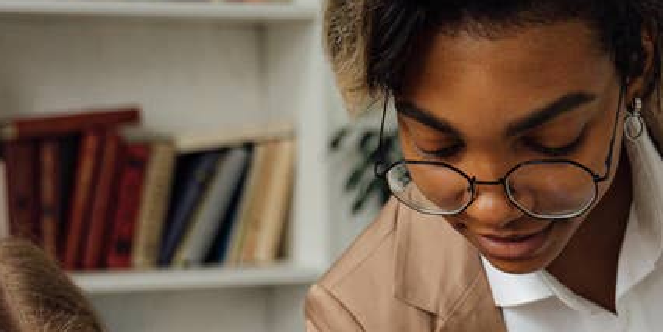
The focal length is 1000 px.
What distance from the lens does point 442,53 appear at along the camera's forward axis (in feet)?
2.42

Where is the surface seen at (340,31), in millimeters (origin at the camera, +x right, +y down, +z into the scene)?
(7, -108, 808)

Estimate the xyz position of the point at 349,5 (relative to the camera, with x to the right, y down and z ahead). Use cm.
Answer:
(1, -13, 78)

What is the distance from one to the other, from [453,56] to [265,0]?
1183mm

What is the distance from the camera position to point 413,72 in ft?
2.51

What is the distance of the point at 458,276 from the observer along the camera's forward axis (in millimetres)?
971

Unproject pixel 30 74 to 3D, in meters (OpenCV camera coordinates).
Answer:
(-0.58, -0.18, 1.98)

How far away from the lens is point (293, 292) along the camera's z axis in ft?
6.48

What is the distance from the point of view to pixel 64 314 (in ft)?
3.83

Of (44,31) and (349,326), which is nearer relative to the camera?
(349,326)

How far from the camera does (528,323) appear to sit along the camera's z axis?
0.98 metres

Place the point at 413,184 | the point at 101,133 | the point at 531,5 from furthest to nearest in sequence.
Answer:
the point at 101,133
the point at 413,184
the point at 531,5

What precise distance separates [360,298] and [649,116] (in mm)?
343

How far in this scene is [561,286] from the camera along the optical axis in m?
0.96

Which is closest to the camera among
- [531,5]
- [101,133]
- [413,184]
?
[531,5]

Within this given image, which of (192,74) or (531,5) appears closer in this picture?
(531,5)

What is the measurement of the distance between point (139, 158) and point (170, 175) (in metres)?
0.07

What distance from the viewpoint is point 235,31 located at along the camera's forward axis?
6.82 ft

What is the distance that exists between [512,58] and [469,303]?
1.03 ft

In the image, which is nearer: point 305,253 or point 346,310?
point 346,310

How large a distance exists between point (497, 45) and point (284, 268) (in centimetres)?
122

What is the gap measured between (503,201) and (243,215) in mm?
1221

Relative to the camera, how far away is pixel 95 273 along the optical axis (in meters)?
1.86
